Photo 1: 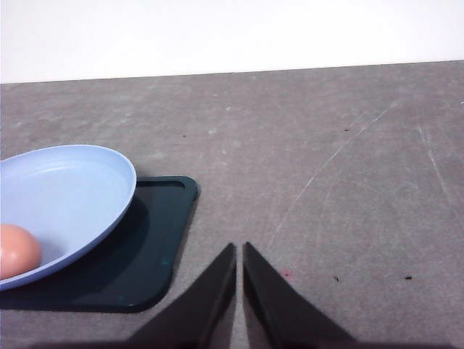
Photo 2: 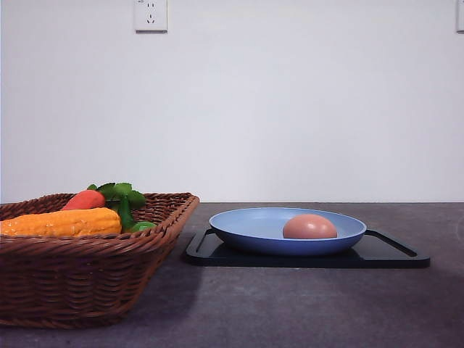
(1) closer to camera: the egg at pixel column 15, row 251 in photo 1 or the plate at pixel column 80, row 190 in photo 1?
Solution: egg
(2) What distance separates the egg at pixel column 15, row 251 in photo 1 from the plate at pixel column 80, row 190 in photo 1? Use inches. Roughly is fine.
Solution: 5
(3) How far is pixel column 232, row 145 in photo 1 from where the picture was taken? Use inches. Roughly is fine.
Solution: 17
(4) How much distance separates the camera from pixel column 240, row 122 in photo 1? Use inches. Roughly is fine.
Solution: 19
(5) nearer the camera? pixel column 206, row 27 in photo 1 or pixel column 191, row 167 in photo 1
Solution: pixel column 191, row 167 in photo 1
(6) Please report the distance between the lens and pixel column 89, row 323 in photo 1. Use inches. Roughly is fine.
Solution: 9
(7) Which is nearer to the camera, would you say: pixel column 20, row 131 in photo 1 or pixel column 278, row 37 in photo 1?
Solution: pixel column 20, row 131 in photo 1
